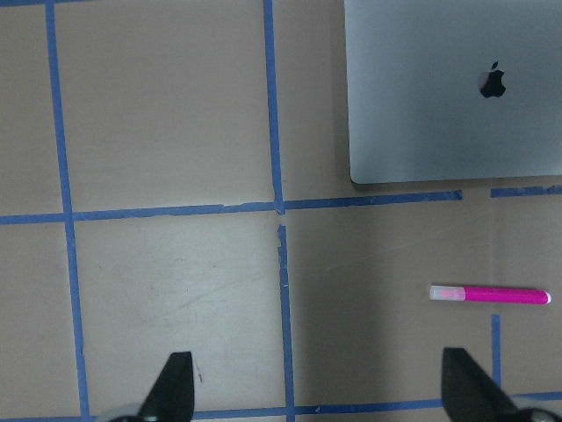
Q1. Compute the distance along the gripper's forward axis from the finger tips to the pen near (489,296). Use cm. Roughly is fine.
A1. Approximately 29 centimeters

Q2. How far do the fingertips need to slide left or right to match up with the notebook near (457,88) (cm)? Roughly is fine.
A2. Right 17 centimeters

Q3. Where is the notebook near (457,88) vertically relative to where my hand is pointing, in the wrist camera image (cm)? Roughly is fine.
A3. Up 16 centimeters

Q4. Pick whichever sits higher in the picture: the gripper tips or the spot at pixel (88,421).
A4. The gripper tips

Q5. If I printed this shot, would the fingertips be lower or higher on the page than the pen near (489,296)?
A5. Lower

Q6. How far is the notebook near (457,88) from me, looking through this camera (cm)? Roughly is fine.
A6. Approximately 44 centimeters

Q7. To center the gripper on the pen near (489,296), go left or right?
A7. Right

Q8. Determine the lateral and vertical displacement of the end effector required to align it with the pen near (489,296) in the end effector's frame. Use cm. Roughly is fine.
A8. Right 22 centimeters and down 7 centimeters

